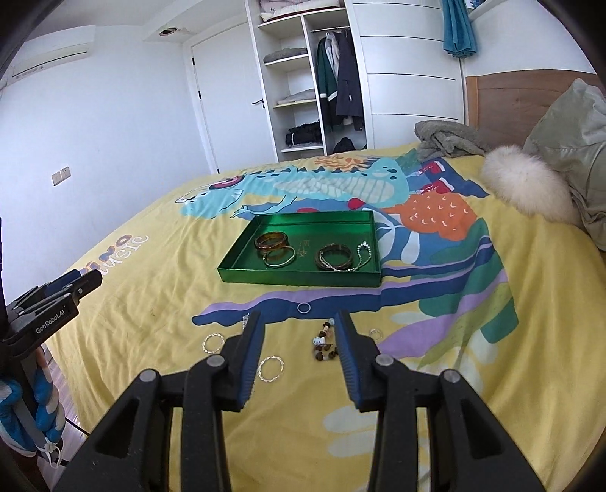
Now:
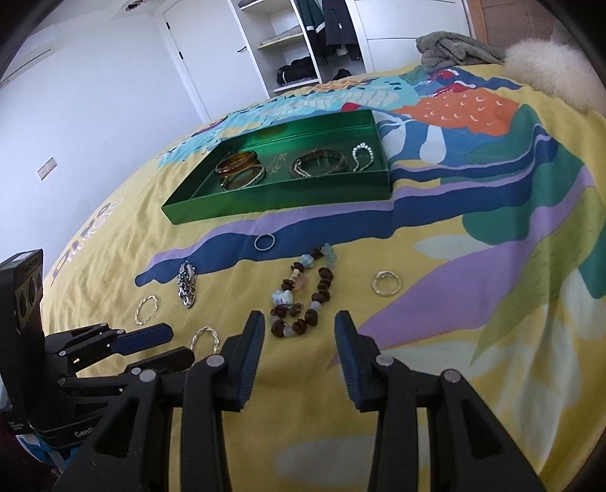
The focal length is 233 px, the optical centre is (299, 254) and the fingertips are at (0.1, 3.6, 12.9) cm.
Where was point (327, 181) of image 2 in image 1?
[341, 273]
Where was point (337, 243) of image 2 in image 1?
[348, 312]
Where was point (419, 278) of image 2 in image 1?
[391, 333]
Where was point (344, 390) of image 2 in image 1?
[345, 390]
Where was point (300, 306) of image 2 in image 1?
[330, 345]
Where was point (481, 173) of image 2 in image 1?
[438, 271]
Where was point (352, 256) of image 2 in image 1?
[357, 320]
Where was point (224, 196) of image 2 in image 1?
[268, 272]
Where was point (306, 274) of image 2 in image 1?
[332, 329]
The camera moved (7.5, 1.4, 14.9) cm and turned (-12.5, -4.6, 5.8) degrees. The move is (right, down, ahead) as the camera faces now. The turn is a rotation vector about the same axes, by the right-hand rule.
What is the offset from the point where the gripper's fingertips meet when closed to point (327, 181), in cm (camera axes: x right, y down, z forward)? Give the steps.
Same point in image 1: (341, 273)
Lens distortion: too large to triangulate
Depth by eye ~ 21.4 cm
Right of the camera ~ 2.7 cm
Down from the camera ~ -7.0 cm
From the fingertips = (right, down, depth) - fingertips = (2.7, -7.0, 21.4) - (0.1, 3.6, 12.9) = (2.6, -10.6, 8.5) cm
If I closed now, would that point be between the fingertips? no
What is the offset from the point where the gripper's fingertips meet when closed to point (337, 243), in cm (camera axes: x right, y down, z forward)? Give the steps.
Same point in image 1: (348, 312)
Lens distortion: too large to triangulate
Depth by eye ~ 19.4 cm
Right of the camera = (x - centre x) * depth / focal length = (337 - 299) * 19.4 / 233 = 3.2 cm
Down from the camera = (y - centre y) * depth / focal length = (243 - 254) * 19.4 / 233 = -0.9 cm
From the fingertips = (right, down, depth) - fingertips = (3.2, -0.9, 19.4) - (0.1, 3.6, 12.9) = (3.1, -4.5, 6.5) cm
If I closed now, would that point be between the fingertips? no
